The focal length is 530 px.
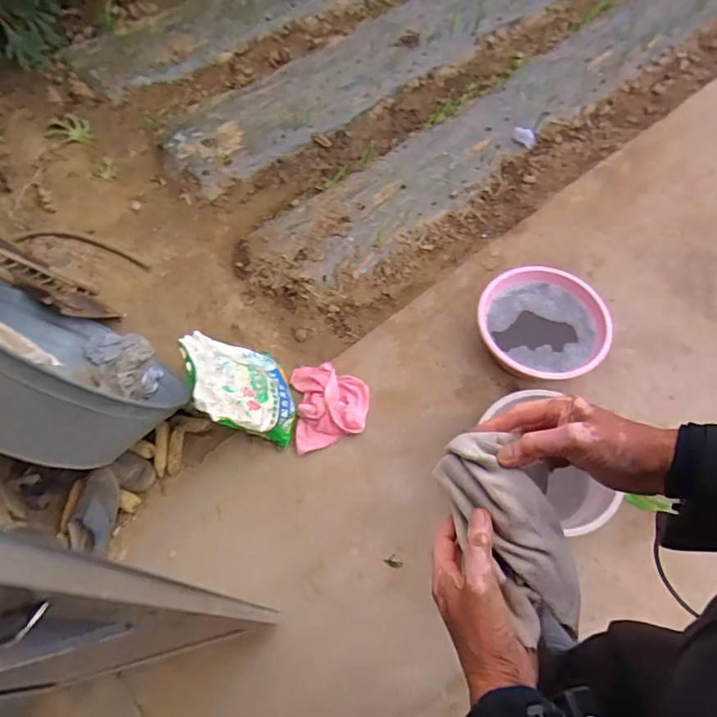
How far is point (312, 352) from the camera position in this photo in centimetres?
166.1

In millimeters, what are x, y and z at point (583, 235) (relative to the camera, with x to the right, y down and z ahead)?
(767, -418, 1794)

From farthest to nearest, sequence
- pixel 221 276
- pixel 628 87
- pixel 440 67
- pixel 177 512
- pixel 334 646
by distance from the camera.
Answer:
pixel 440 67
pixel 628 87
pixel 221 276
pixel 177 512
pixel 334 646

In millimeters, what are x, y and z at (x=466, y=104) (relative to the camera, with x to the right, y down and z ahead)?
(438, -1032, 2139)

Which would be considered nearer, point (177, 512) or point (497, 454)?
point (497, 454)

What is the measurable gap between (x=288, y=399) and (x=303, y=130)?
4.087ft

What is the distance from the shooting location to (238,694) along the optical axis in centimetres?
118.9

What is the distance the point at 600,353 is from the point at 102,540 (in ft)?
4.710

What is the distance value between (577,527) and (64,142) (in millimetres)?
2338

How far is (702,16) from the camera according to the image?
2152 millimetres

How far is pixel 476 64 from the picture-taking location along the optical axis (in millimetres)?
2241

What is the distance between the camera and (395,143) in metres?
2.131

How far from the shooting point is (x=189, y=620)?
4.000 ft

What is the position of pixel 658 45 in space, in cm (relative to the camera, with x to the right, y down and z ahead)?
(120.5, -125.8, 211.6)

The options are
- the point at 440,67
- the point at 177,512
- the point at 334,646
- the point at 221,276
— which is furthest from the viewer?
the point at 440,67

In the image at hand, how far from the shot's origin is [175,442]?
4.866 ft

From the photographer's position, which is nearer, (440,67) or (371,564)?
(371,564)

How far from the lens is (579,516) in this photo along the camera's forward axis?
1273mm

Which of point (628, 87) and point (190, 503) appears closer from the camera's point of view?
point (190, 503)

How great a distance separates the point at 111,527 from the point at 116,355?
0.520 m

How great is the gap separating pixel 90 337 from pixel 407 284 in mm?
1018

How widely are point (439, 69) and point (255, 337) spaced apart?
148.6 cm

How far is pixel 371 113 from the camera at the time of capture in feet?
7.257
